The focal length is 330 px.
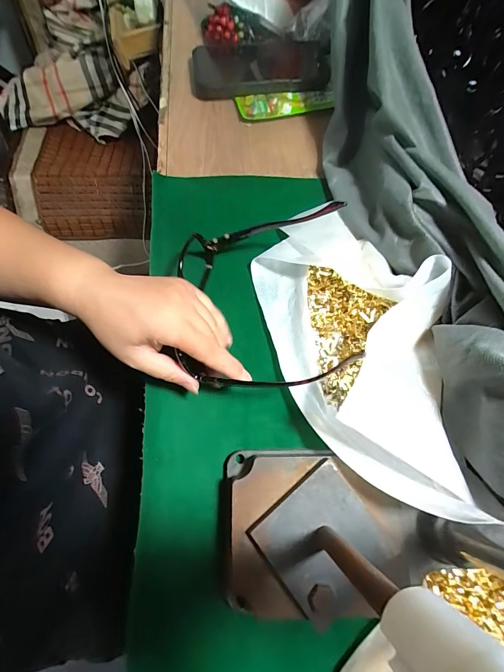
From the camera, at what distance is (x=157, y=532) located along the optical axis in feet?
0.867

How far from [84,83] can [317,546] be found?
1119 millimetres

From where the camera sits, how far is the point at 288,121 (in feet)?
1.346

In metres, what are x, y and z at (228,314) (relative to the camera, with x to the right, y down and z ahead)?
(-0.024, -0.022, 0.329)

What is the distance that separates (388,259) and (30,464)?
348 mm

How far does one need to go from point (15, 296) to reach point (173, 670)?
318 millimetres

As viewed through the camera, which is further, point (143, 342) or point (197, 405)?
point (197, 405)

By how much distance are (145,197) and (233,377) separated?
0.766m

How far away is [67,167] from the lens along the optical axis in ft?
2.736

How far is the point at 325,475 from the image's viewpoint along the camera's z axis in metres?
0.247

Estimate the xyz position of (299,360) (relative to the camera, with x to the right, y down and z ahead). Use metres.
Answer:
(0.046, 0.024, 0.311)

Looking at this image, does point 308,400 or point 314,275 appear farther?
point 314,275

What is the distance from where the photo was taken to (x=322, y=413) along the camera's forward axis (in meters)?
0.292

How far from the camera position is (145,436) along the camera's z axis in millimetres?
280

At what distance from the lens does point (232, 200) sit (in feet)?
1.323

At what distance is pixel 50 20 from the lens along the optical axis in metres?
0.879

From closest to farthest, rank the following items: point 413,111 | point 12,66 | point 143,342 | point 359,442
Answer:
point 143,342 < point 359,442 < point 413,111 < point 12,66

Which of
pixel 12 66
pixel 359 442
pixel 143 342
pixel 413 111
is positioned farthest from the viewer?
pixel 12 66

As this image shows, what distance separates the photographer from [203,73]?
0.477m

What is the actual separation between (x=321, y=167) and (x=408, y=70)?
113mm

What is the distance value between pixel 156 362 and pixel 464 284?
26.8cm

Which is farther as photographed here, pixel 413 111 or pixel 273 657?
pixel 413 111

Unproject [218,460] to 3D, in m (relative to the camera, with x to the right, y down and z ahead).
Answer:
(-0.029, 0.110, 0.287)
